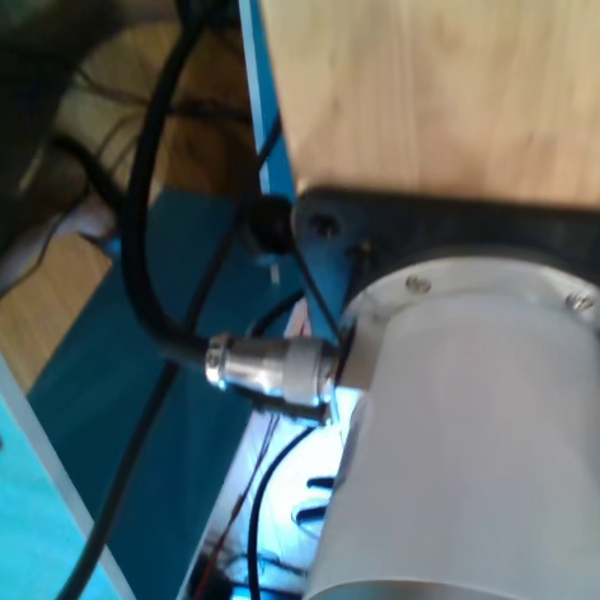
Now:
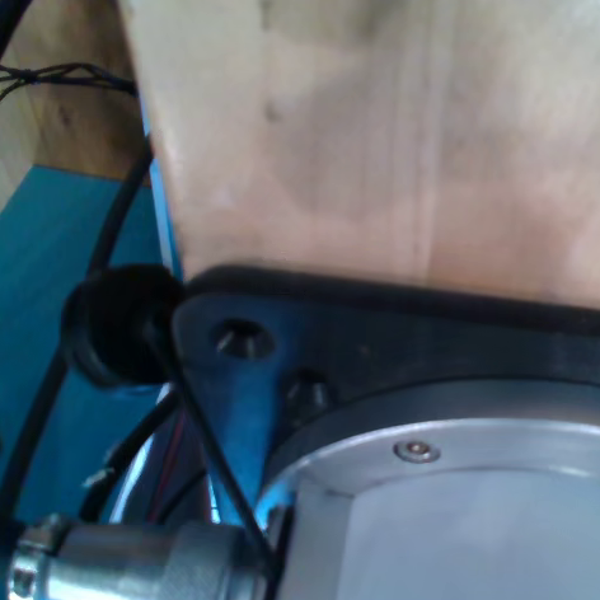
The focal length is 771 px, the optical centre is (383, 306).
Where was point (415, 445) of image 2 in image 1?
[417, 279]
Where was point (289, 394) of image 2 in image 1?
[351, 263]
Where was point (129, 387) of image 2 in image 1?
[266, 254]
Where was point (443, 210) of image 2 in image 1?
[420, 150]
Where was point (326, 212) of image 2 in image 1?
[364, 155]
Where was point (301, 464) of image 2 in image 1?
[358, 297]
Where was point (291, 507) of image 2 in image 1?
[354, 325]
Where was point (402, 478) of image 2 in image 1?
[413, 304]
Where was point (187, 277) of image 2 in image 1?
[298, 193]
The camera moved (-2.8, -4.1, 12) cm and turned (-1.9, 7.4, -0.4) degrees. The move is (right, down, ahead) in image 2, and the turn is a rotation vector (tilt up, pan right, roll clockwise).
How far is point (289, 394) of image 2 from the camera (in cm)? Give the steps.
Same point in image 1: (351, 263)
Lens distortion: small
Corrected for the turn = (351, 263) rotated by (1.9, -7.4, 0.4) degrees = (250, 236)
Disparity in y = 236 - 394 = -158 px
Pixels from centre = 236 - 306 = -70 px
Depth = (focal length × move down - pixels from centre × move ahead) / disparity = (771 × (-4.1) - (-70) × 12) / (-158) = (-3161.1 - (-840)) / (-158) = -2321.1 / (-158) = 14.7 cm
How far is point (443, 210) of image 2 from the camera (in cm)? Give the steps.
Same point in image 1: (420, 150)
Lens distortion: small
Corrected for the turn = (420, 150) rotated by (1.9, -7.4, 0.4) degrees = (321, 123)
Disparity in x = 321 - 443 = -122 px
Pixels from centre = 321 - 383 = -62 px
Depth = (focal length × move right - pixels from centre × move ahead) / disparity = (771 × (-2.8) - (-62) × 12) / (-122) = (-2158.8 - (-744)) / (-122) = -1414.8 / (-122) = 11.6 cm
